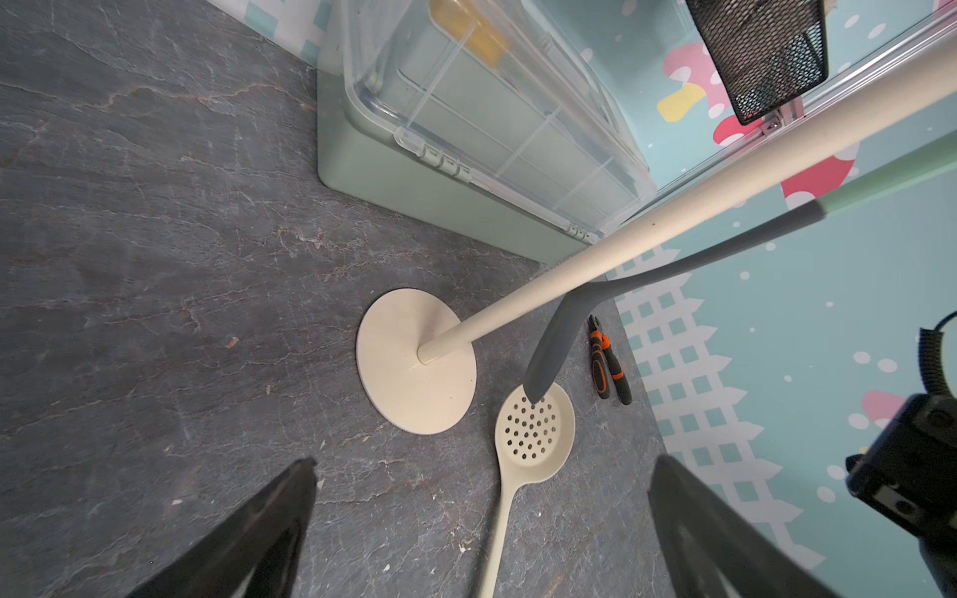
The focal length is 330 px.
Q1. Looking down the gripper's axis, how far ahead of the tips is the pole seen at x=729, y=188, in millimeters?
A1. Moving straight along its axis, the tool tip reaches the level of the pole seen at x=729, y=188 after 100 millimeters.

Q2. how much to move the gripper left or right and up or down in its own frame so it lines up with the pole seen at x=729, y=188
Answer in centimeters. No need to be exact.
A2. To center the pole seen at x=729, y=188 on the tool axis, the gripper moves 12 centimeters right and 6 centimeters up.

